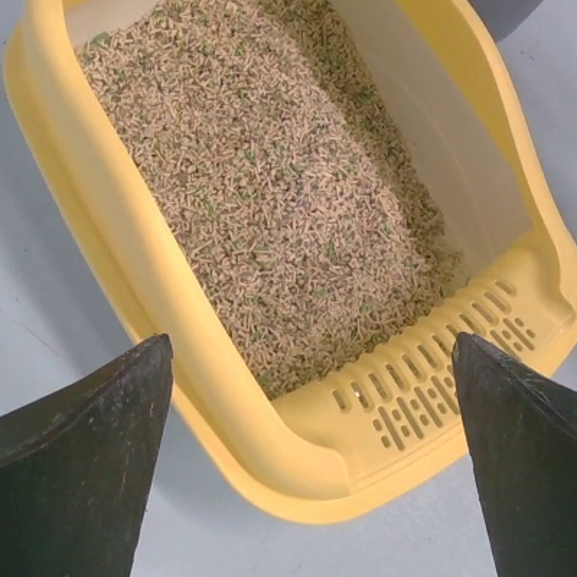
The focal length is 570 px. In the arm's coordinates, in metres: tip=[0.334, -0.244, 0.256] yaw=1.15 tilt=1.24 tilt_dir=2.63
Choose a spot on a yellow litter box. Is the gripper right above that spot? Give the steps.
Yellow litter box: pixel (320, 455)
Where the gripper would land: (248, 408)
Gap right in the picture ≈ 0.038 m
Gap up in the picture ≈ -0.021 m
Picture right, in the arm's axes = (cos(yaw), sin(yaw)) = (cos(1.15), sin(1.15)) = (0.408, 0.913)
Picture up, in the arm's axes = (-sin(yaw), cos(yaw)) = (-0.913, 0.408)
Move = gap right × picture right + gap up × picture up = 0.038 × (0.408, 0.913) + (-0.021) × (-0.913, 0.408) = (0.035, 0.026) m
Target = tip + move = (0.334, -0.244) + (0.035, 0.026) = (0.369, -0.218) m
Length of the move = √(0.035² + 0.026²) = 0.044 m
Lined up (within 0.02 m)? 0.044 ≥ 0.02, so no
